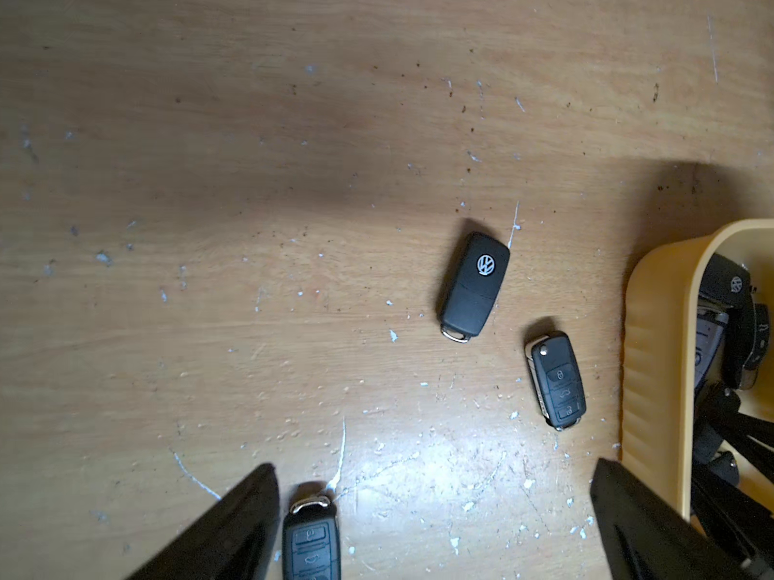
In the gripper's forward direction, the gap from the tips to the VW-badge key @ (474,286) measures 0.130 m.
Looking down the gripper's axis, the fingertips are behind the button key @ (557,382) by 0.119 m.
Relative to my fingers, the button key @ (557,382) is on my right.
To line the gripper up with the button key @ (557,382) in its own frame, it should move 0.090 m to the right and 0.071 m down.
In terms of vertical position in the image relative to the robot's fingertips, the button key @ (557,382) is further up.
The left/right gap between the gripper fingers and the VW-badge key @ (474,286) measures 0.028 m to the right.
